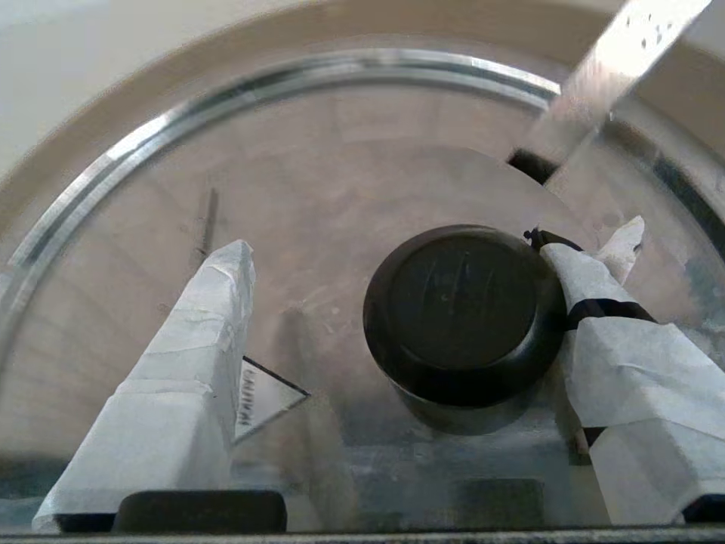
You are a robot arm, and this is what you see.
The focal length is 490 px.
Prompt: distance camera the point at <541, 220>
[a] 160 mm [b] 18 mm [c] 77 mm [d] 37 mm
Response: [a] 160 mm

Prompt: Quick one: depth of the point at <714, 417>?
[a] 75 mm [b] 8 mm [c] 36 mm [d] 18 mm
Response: [a] 75 mm

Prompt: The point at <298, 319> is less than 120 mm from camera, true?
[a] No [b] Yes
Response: [a] No

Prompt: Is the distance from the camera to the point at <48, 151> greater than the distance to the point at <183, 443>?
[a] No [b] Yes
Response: [b] Yes

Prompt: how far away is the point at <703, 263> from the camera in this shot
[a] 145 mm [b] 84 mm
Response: [a] 145 mm

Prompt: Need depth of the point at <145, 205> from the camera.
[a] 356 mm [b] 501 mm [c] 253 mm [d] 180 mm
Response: [d] 180 mm

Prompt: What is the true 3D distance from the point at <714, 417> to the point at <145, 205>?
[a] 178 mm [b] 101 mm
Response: [a] 178 mm

